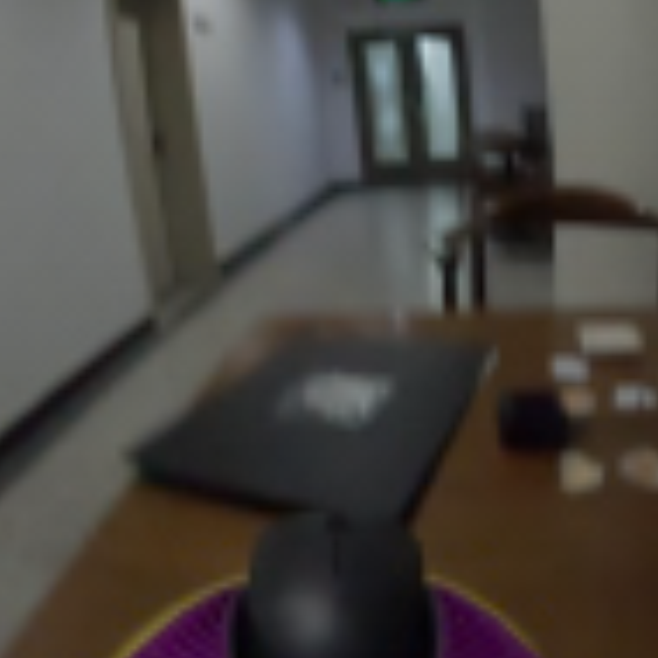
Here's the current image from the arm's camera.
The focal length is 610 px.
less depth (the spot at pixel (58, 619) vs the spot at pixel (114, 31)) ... The spot at pixel (58, 619).
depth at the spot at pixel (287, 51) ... 5.45 m.
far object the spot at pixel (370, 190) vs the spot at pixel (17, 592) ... The spot at pixel (370, 190).
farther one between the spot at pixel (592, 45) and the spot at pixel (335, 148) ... The spot at pixel (335, 148).
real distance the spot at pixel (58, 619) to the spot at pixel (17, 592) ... 1.32 m.
